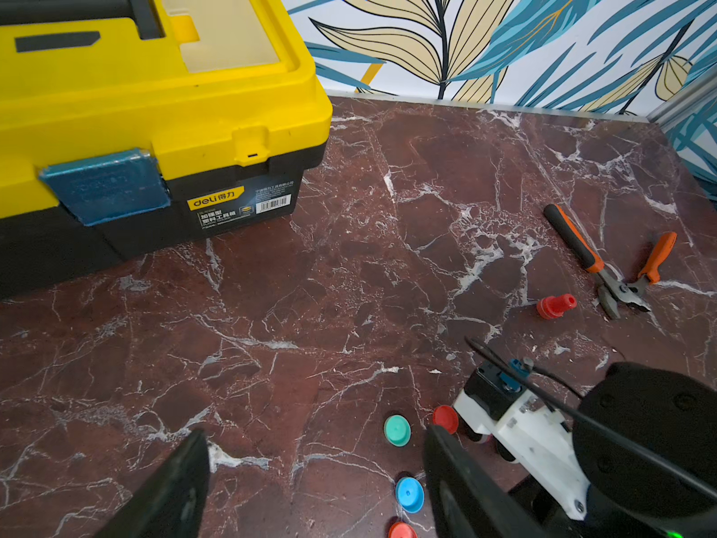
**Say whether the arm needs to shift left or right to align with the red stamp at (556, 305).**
Right

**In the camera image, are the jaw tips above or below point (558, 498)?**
Above

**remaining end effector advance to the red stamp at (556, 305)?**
0.259 m

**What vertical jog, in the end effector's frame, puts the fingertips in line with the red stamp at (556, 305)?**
0.125 m down

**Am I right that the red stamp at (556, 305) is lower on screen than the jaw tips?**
No

